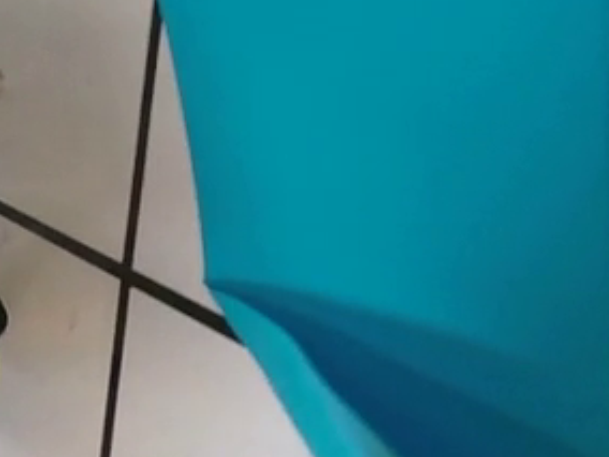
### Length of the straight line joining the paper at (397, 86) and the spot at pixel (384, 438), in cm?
5.4

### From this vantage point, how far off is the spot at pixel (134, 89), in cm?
17.9

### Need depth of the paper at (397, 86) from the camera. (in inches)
4.9

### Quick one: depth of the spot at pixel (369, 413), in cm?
13.5

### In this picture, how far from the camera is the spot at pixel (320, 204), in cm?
13.9

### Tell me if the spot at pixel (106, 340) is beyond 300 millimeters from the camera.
no

